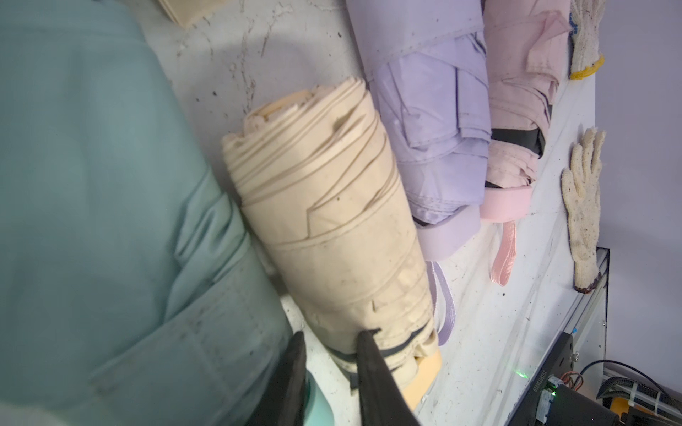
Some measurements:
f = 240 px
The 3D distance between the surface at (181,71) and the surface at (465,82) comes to twelve centimetres.
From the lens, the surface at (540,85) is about fifteen centimetres away.
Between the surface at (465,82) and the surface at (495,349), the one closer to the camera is the surface at (465,82).
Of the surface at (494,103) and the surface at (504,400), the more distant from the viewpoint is the surface at (504,400).
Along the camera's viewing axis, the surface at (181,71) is nine centimetres out.
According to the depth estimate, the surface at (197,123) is nine centimetres from the camera.
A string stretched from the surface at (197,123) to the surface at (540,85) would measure twenty centimetres.
